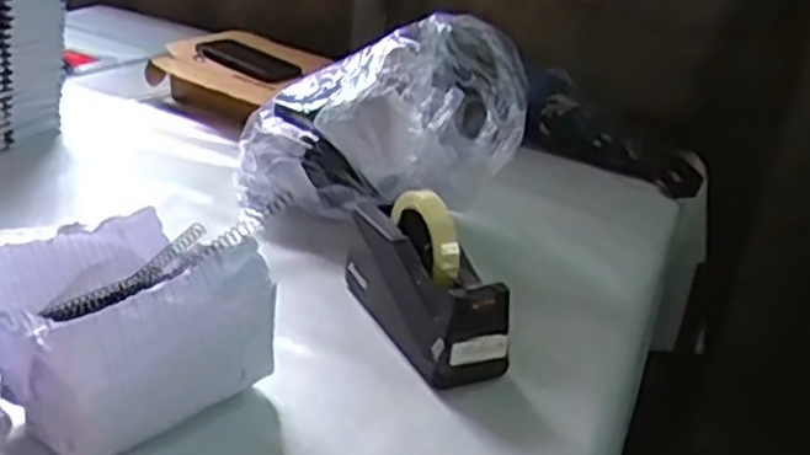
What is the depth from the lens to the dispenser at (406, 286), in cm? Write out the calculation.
Opposite edges: (363, 203), (495, 378)
Physical size parallel to the image plane ≈ 20.3 cm
Size in pixels = √((495 - 363)² + (378 - 203)²) = 219 px
Focal length ≈ 840 px
Distance from the camera = focal length × physical size / size in pixels = 840 × 20.3 / 219 = 77.9 cm
